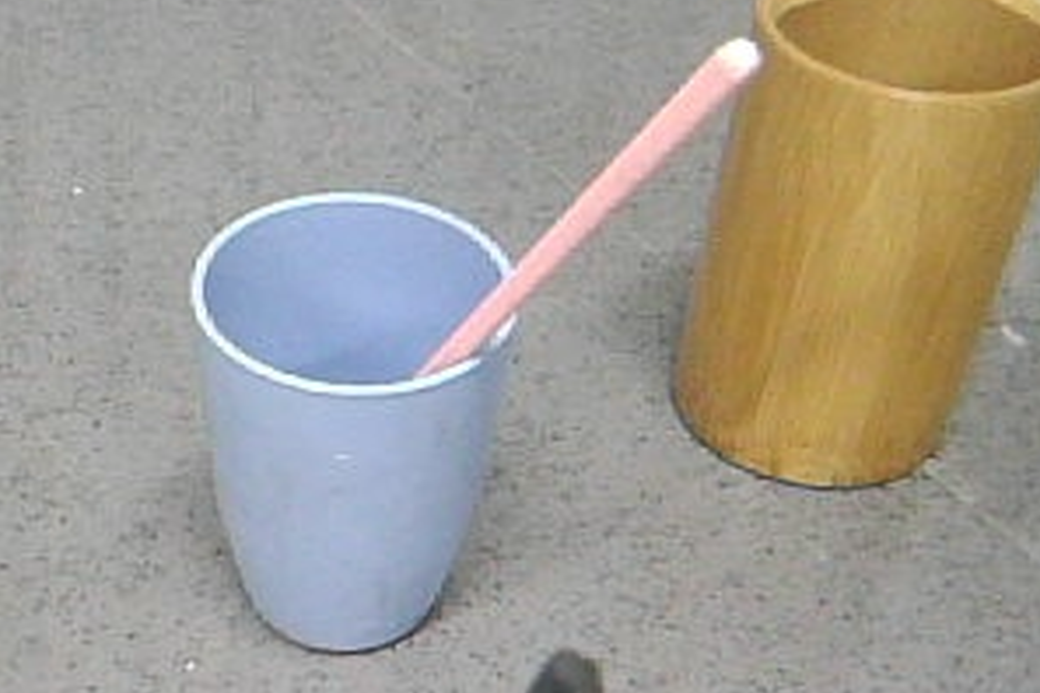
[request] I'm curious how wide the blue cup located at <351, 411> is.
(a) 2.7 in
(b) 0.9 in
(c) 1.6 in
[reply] (a) 2.7 in
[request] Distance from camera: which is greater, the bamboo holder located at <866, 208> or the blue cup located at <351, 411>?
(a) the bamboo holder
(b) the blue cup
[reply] (a) the bamboo holder
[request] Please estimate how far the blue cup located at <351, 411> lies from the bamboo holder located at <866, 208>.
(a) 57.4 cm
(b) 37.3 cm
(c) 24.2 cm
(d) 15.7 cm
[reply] (d) 15.7 cm
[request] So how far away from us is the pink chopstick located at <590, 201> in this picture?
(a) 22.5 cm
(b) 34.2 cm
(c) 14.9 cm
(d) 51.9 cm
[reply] (b) 34.2 cm
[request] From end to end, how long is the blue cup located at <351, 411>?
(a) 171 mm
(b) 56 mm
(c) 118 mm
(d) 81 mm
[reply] (c) 118 mm
